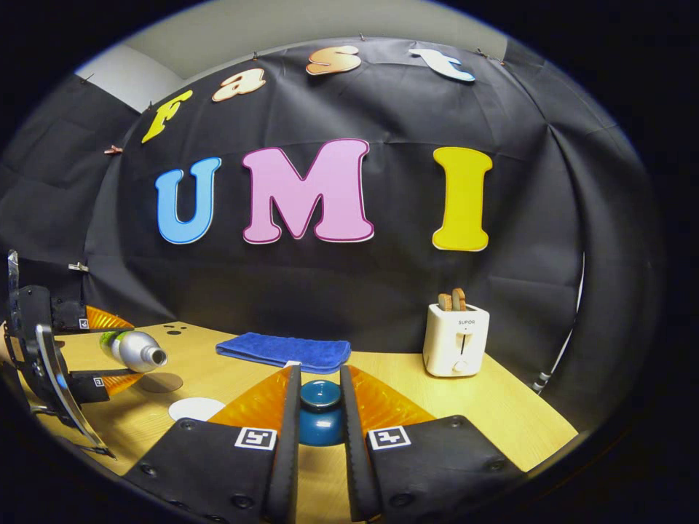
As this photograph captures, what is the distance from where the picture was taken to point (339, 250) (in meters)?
0.658

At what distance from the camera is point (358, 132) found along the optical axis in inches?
24.52

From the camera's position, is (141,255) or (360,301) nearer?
(360,301)

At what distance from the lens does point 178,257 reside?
0.759 metres

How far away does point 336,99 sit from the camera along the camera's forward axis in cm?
64.1

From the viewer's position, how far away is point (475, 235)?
54.6 centimetres

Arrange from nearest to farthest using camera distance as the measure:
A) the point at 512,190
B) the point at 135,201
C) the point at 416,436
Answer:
the point at 416,436 < the point at 512,190 < the point at 135,201

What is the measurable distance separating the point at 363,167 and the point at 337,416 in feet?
2.156

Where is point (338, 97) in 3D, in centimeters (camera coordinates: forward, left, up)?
(63.8, 1.5, 66.3)

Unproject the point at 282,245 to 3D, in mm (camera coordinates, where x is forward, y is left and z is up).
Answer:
(688, 200, 57)

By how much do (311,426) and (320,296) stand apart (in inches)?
23.86

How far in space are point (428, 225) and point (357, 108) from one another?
1.623 ft

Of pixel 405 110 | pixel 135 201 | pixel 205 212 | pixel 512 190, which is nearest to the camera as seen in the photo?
pixel 512 190

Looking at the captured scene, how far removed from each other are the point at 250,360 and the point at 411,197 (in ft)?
2.202

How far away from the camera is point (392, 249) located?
62.5cm

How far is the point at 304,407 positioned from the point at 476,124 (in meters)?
0.818

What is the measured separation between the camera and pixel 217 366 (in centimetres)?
48.4

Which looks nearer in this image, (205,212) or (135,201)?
(205,212)

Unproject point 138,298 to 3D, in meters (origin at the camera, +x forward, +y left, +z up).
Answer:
(0.786, 1.014, -0.198)

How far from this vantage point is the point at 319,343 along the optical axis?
683 millimetres

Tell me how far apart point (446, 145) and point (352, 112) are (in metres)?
0.327

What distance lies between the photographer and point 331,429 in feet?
0.280

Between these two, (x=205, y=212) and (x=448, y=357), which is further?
(x=205, y=212)
